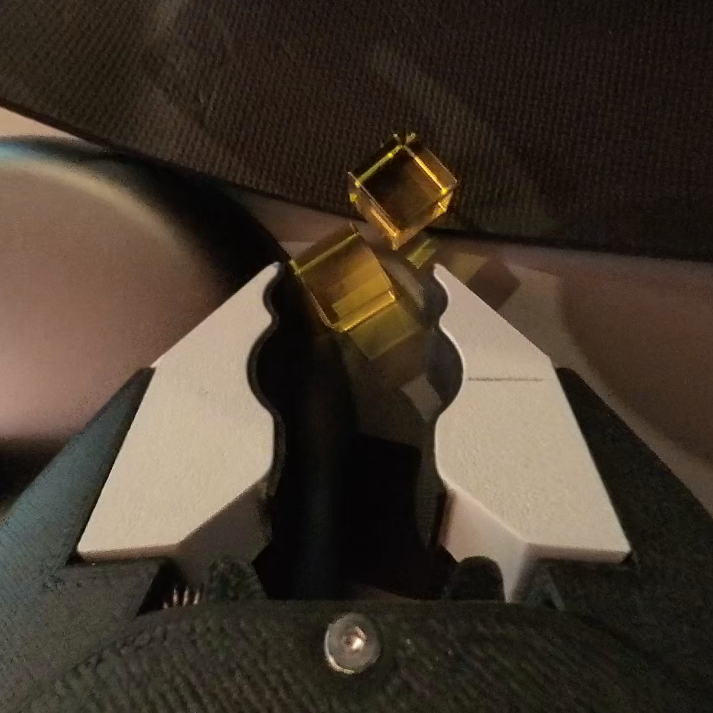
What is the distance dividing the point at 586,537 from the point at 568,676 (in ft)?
0.066

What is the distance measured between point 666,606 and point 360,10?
194mm

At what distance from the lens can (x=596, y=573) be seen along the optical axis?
0.063 meters

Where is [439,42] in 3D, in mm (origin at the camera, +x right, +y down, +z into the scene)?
(30, -115, 162)

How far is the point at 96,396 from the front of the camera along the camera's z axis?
0.147 m

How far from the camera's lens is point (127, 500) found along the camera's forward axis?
0.072 metres

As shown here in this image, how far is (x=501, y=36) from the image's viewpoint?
0.523 ft

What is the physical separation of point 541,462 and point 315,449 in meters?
0.084

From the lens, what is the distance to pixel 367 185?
5.93 inches

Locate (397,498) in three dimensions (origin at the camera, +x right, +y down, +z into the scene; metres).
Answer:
(0.014, 0.047, 0.168)

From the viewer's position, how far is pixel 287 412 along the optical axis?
0.145 metres

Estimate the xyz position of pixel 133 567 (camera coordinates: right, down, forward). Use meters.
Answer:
(-0.029, 0.026, 0.064)

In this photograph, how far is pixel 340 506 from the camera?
0.157 metres

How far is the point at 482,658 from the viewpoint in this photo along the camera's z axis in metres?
0.052

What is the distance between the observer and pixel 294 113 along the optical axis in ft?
0.533

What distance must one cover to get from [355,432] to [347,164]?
0.093 meters
